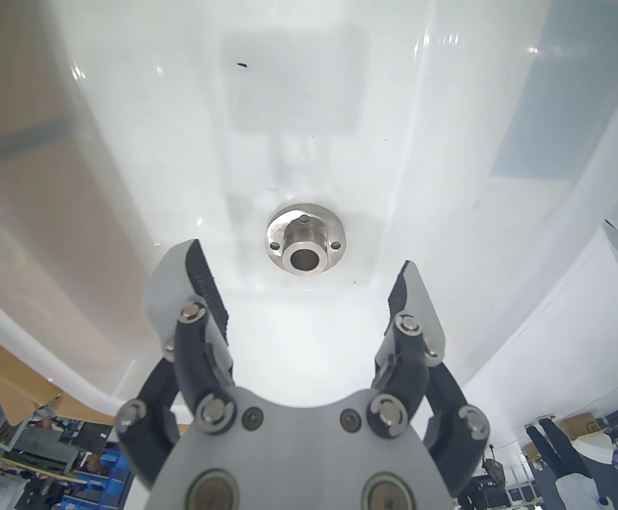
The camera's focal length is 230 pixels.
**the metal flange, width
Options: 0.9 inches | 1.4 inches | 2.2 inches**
2.2 inches

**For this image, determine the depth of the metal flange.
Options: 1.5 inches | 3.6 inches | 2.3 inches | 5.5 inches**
5.5 inches

